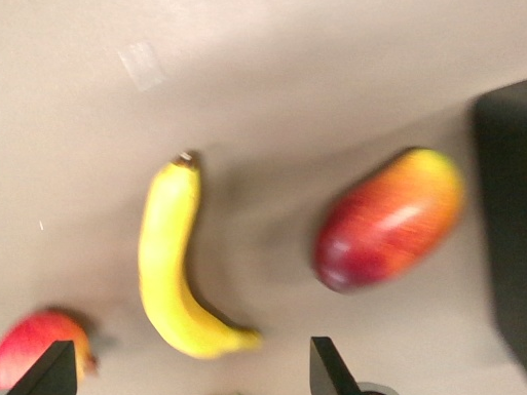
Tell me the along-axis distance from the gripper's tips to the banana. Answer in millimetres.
139 millimeters
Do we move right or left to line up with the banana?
left
